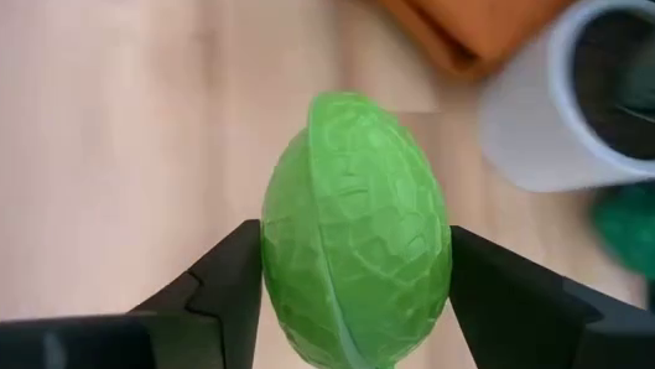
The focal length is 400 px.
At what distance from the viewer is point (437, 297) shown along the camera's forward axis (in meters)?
0.095

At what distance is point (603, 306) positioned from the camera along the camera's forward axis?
2.59 inches

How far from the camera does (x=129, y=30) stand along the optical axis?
0.224 m

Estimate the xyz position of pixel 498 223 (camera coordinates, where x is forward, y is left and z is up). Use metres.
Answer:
(0.254, -0.107, -0.024)

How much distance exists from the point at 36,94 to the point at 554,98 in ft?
0.867

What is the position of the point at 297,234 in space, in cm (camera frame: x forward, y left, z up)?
(8.9, 0.7, -1.1)

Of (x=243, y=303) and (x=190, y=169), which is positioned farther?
(x=190, y=169)

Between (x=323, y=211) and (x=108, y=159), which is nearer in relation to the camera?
(x=323, y=211)

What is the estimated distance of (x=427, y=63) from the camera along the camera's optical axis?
260mm

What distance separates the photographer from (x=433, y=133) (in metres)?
0.254

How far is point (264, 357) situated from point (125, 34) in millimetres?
197

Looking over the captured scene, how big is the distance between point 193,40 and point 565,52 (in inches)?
7.75

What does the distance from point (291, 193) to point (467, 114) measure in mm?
198

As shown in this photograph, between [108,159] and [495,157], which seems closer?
[108,159]

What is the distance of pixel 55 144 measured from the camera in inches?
8.16

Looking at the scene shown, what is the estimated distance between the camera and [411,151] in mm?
102

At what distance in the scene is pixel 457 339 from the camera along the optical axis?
0.237 meters
